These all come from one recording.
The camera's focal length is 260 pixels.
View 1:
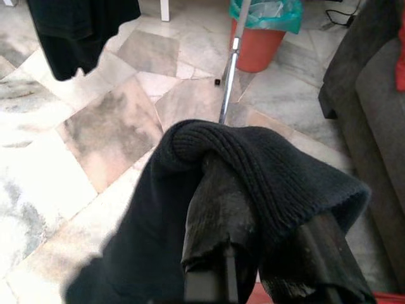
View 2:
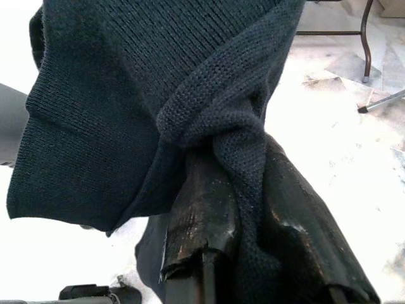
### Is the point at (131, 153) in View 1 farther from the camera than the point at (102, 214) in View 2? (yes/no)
Yes.

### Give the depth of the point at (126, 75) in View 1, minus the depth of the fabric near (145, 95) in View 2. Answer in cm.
95.6

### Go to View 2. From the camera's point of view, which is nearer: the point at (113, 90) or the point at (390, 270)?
point at (113, 90)

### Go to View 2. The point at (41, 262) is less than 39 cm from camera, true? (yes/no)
No.

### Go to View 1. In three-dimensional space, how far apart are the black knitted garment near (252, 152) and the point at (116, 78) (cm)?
105.6

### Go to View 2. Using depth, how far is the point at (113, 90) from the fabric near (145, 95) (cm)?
2.2

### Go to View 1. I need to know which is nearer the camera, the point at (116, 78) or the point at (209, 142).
point at (209, 142)

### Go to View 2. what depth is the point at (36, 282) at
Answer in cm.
68.0

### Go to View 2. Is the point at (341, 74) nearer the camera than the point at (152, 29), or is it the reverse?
point at (152, 29)

